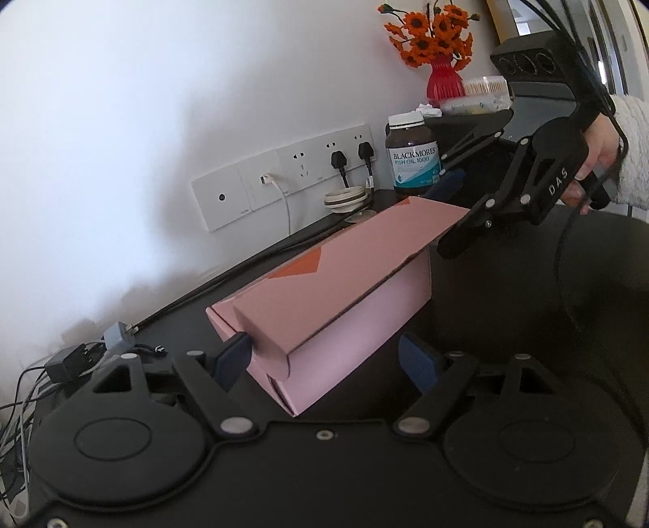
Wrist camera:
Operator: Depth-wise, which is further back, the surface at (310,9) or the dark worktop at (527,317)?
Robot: The surface at (310,9)
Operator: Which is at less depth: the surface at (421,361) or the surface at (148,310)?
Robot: The surface at (421,361)
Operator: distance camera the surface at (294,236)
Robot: Roughly 53.8 cm
